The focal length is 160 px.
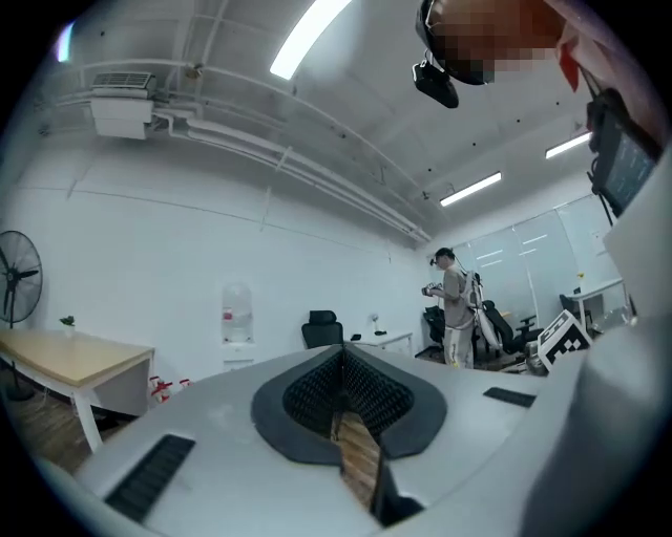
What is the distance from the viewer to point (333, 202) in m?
2.53

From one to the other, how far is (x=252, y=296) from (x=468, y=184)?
4.55m

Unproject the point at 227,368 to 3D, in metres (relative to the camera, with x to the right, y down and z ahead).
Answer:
(-0.846, 0.749, 0.907)

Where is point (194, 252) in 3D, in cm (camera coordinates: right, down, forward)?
(-135.9, -15.0, 115.6)

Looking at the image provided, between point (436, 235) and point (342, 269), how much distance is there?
2.99 metres

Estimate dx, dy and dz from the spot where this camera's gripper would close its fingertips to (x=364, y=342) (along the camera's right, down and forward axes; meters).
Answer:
(0.258, 0.780, 1.554)

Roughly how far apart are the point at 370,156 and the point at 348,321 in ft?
9.16

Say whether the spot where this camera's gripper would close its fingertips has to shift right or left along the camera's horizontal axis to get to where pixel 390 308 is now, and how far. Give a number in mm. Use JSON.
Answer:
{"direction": "right", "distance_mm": 855}

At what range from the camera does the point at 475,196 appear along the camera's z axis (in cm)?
289.8

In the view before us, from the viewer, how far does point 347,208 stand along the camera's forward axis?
272.4cm

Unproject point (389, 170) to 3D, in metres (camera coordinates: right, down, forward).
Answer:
(0.955, -1.961, 2.788)

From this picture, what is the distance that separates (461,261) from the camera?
310.9cm

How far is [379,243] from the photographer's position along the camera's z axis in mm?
3037

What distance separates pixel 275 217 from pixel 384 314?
7.233ft

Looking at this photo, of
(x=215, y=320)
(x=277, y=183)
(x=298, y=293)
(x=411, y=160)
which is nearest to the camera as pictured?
(x=215, y=320)

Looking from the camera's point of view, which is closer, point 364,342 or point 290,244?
point 364,342

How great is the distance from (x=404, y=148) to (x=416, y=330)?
11.768 ft

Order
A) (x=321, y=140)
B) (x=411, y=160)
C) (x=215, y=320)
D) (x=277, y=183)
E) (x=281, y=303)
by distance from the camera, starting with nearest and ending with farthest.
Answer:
(x=215, y=320) < (x=281, y=303) < (x=277, y=183) < (x=321, y=140) < (x=411, y=160)

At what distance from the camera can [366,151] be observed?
2.37m

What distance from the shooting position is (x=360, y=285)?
2381mm

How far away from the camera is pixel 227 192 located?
4.838 feet

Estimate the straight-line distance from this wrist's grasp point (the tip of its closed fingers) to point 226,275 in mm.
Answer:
1624

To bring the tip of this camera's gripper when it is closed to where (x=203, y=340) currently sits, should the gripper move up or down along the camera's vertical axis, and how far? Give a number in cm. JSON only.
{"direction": "down", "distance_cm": 56.6}

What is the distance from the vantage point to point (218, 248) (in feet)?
4.31

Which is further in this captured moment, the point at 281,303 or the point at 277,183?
the point at 277,183

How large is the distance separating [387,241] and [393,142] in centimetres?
190.9

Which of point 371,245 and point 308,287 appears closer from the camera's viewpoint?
point 308,287
